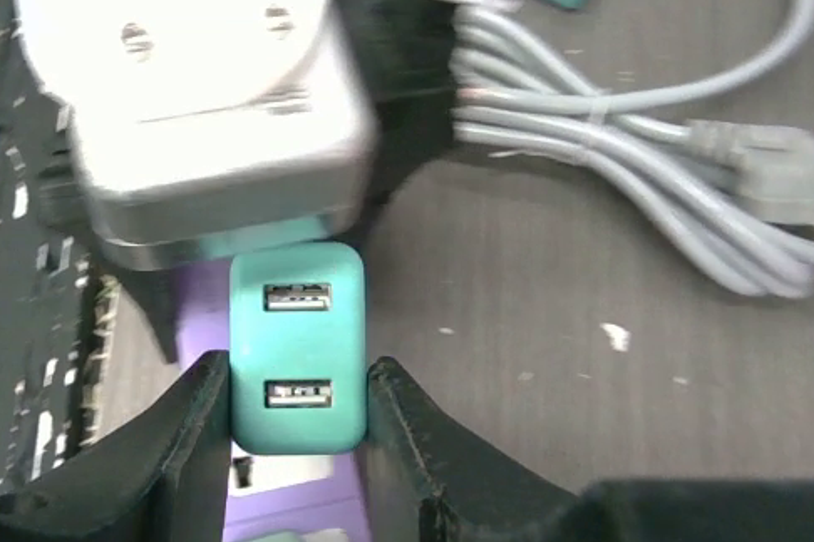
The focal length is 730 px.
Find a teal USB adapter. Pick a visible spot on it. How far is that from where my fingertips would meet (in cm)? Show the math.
Where the fingertips would meet: at (296, 371), depth ≈ 14.9 cm
Teal USB adapter: at (297, 283), depth ≈ 13.5 cm
Forward = object depth − fingertip depth = 13.5 − 14.9 = -1.4 cm
Right of the fingertips ≈ 0.0 cm
Down from the fingertips ≈ -1.8 cm
Distance = √(forward² + right² + down²) = √((-1.4)² + 0.0² + (-1.8)²) = 2.3 cm
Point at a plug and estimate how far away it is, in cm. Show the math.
Location: (796, 189)
Edge pixels: (767, 222), (774, 125)
Apparent size = √((774 − 767)² + (222 − 125)²) = 97 px
Actual size ≈ 3.2 cm
Distance from the camera = focal length × actual size ÷ apparent size = 730 × 3.2 ÷ 97 = 24.1 cm
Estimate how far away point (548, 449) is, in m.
0.261
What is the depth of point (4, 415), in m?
0.271
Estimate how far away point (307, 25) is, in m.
0.101
